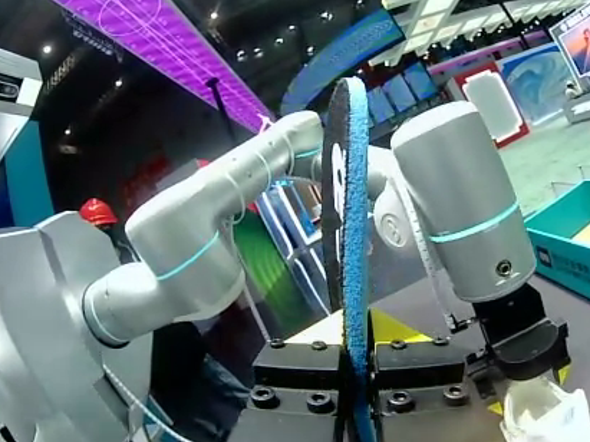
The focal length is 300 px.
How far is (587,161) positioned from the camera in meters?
2.597

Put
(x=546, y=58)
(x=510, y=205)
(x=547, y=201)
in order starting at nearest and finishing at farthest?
1. (x=510, y=205)
2. (x=547, y=201)
3. (x=546, y=58)

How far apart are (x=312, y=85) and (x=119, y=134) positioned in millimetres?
5182

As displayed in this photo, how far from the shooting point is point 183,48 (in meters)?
5.781

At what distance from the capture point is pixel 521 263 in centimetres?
21.6

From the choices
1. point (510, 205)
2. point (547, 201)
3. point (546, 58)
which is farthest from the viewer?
point (546, 58)

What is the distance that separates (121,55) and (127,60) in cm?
24.8

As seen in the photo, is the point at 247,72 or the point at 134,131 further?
the point at 247,72

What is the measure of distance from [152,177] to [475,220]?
756.2 centimetres

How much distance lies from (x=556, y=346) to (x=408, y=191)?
8.40 inches

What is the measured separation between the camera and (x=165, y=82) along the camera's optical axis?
6733mm

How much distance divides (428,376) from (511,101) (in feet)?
27.285

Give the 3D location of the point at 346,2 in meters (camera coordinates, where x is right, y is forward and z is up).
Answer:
(0.975, 5.845, 5.207)

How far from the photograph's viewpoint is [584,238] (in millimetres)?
551

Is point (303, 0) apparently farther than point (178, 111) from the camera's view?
No

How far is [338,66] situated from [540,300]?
7.811 metres

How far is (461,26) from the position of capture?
618.1 centimetres

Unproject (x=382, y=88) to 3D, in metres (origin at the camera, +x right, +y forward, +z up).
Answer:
(2.165, 7.112, 3.446)

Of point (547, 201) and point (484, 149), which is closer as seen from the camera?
point (484, 149)

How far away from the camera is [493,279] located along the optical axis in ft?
0.739

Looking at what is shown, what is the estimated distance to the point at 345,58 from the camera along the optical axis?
6.781 meters

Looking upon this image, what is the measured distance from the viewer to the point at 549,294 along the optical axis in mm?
505

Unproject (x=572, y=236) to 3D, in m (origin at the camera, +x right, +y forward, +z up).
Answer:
(0.780, 0.604, -0.061)
